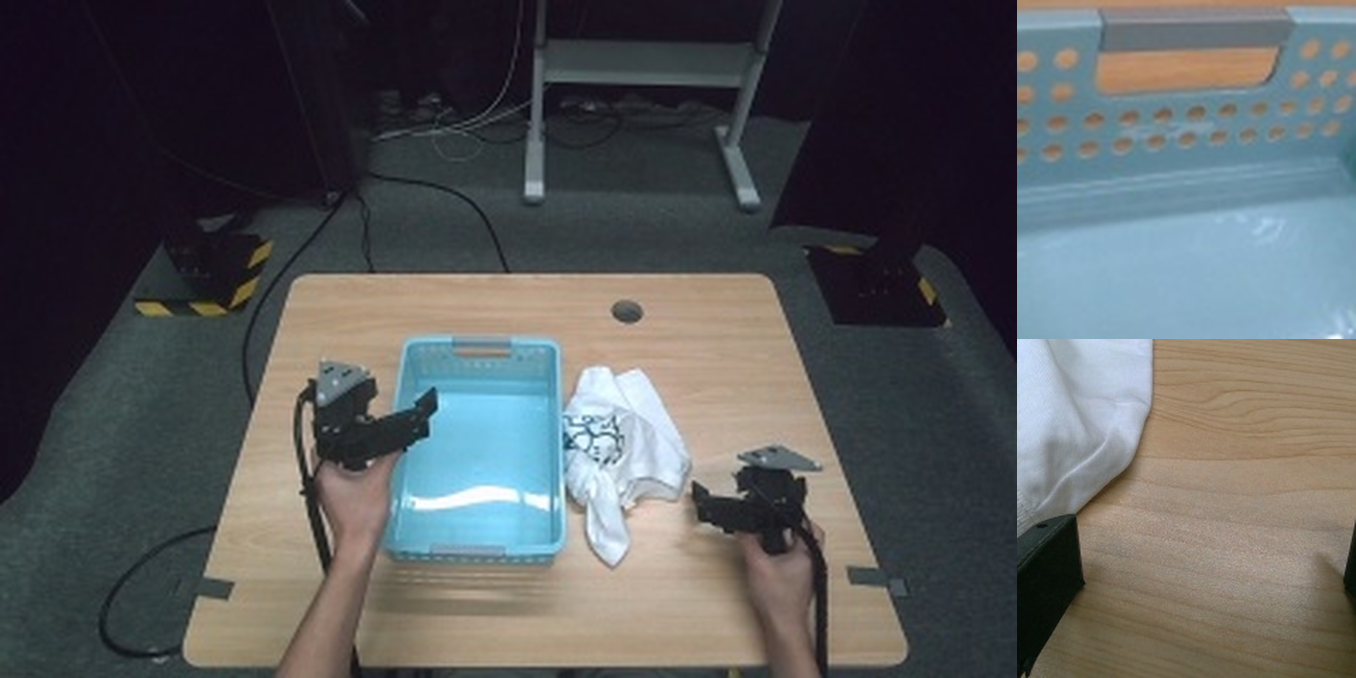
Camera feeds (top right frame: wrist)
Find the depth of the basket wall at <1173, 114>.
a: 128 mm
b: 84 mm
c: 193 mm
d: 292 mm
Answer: d
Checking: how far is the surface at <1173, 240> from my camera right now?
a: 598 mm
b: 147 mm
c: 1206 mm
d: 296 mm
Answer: d
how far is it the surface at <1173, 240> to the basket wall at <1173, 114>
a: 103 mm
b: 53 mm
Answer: b
